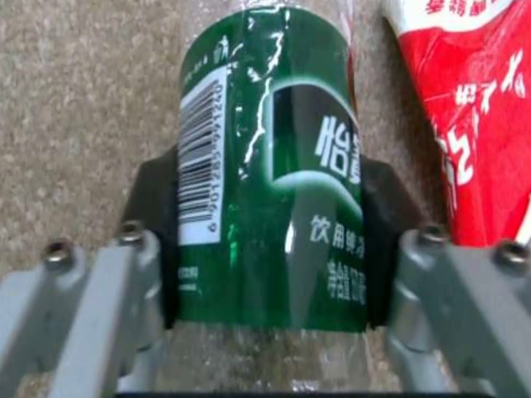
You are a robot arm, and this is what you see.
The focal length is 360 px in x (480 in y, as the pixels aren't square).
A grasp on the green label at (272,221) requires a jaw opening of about 4.9cm.
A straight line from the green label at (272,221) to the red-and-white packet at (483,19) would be 11.8cm long.
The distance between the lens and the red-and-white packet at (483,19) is 13.8cm.
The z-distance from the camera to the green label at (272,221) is 8.3cm.
